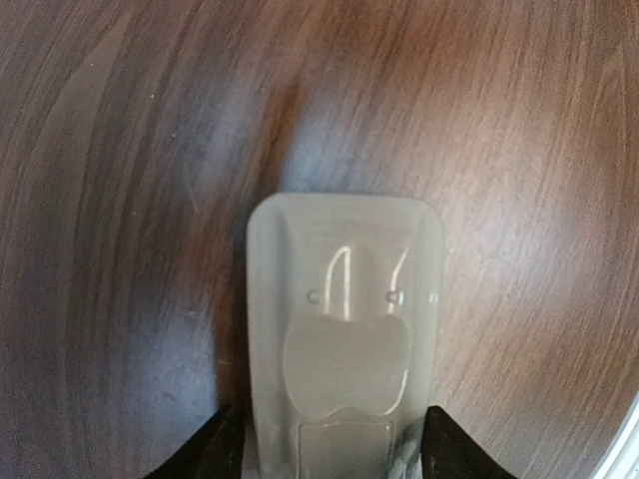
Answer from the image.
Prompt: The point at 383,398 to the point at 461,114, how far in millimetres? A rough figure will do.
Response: 84

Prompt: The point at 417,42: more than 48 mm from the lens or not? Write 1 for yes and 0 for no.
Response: 1

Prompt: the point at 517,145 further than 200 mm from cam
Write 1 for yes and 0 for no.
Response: 0

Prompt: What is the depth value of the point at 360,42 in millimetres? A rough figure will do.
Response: 89

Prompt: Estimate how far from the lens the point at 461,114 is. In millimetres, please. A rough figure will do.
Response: 93

